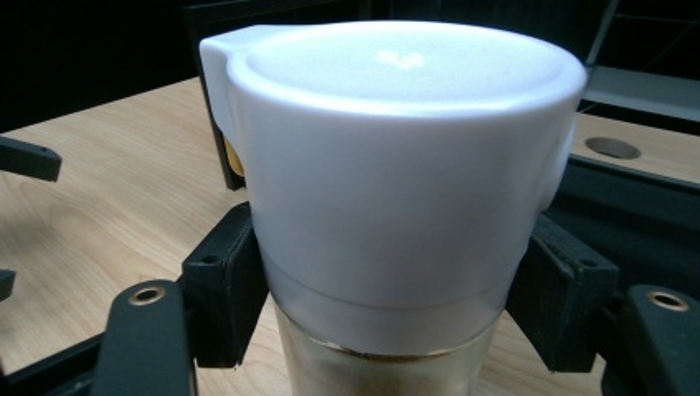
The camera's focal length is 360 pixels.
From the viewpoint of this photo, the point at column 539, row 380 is 13.1 centimetres away.
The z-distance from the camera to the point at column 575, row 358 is 6.7 centimetres.
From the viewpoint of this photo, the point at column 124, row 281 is 16.6 centimetres away.
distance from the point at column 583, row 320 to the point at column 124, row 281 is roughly 17.9 centimetres
